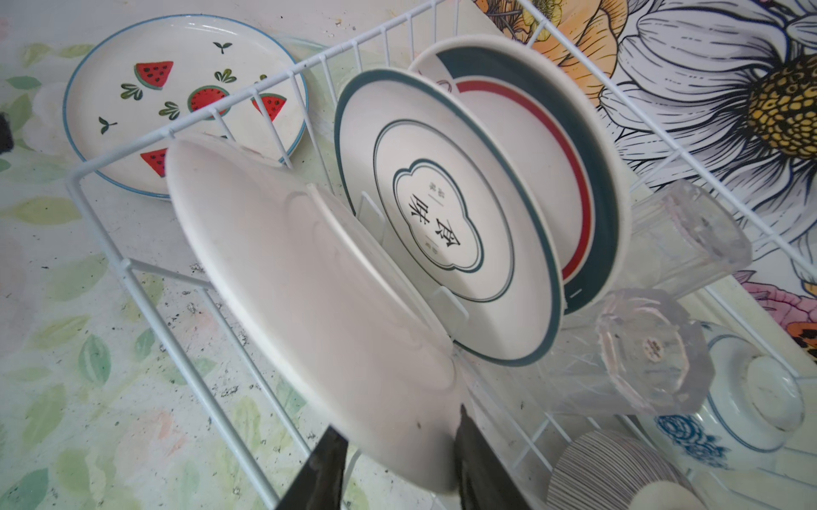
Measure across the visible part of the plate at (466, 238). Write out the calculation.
Real span: about 15.9 cm
Edge pixels: (350, 81), (553, 339)
Span in the image = sqrt((553 - 350)^2 + (339 - 81)^2) = 328 px
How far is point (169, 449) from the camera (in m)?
0.205
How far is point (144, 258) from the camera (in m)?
0.241
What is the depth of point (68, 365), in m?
0.211
